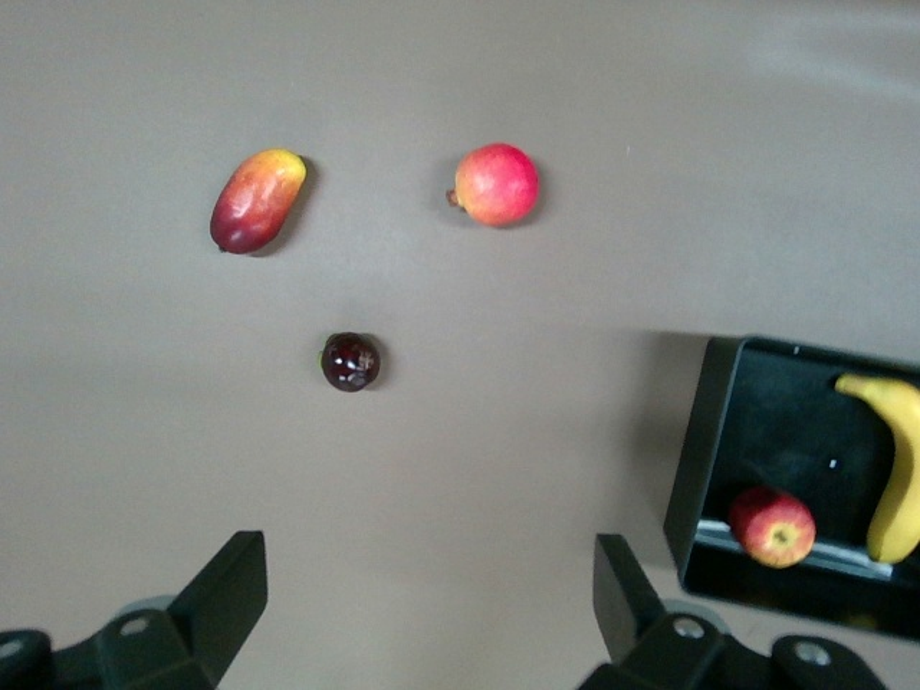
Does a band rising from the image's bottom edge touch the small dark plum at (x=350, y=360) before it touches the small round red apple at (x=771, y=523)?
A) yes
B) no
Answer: B)
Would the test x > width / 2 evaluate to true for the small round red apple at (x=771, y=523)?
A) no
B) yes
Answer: B)
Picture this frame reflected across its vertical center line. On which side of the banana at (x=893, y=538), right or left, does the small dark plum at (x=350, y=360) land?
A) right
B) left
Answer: A)
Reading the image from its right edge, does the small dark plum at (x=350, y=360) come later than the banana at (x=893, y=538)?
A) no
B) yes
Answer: B)
